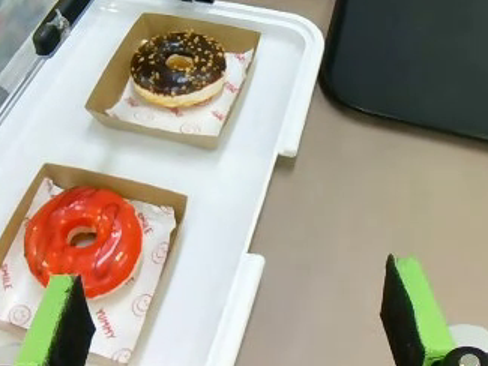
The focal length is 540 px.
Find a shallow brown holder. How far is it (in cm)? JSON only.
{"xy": [234, 39], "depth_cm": 55.4}
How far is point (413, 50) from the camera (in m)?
0.558
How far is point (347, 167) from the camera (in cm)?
46.8
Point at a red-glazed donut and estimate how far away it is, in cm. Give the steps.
Pixel: (78, 212)
Opposite edges: (24, 243), (141, 243)
Span in pixels = 141 - 24 = 117 px
Physical span ≈ 9.0 cm
Depth = focal length × physical span / span in pixels = 540 × 9.0 / 117 = 41.5 cm
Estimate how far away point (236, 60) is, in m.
0.545
